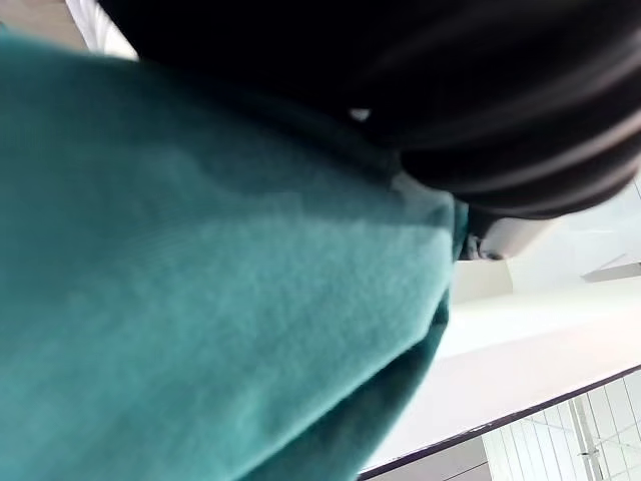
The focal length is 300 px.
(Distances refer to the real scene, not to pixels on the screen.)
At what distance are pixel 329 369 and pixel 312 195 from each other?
43 mm

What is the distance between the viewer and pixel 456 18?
0.127 feet

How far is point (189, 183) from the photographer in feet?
0.193

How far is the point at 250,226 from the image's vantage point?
6.4 centimetres

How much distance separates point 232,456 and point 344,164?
0.068 m

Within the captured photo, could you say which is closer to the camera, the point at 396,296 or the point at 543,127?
the point at 543,127

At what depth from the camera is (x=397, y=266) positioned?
7.9cm

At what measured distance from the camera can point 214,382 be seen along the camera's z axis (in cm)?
6.5

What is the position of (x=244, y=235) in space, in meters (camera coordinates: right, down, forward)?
(-0.018, -0.003, 0.064)

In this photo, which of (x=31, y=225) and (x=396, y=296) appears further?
(x=396, y=296)

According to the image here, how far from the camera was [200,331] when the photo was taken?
0.212ft

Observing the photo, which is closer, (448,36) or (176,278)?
(448,36)

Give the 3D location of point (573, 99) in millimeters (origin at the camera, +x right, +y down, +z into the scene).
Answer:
(35, -21, 43)

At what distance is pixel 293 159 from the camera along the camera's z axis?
6.4 centimetres

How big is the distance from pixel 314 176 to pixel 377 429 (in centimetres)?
6.7

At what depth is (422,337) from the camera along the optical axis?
8.6 cm

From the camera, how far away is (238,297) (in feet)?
0.219

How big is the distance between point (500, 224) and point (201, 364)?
0.078 meters

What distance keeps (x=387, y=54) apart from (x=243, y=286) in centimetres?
5.1

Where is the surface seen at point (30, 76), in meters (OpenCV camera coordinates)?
(-0.047, -0.027, 0.047)

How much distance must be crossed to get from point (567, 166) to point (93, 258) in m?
0.085
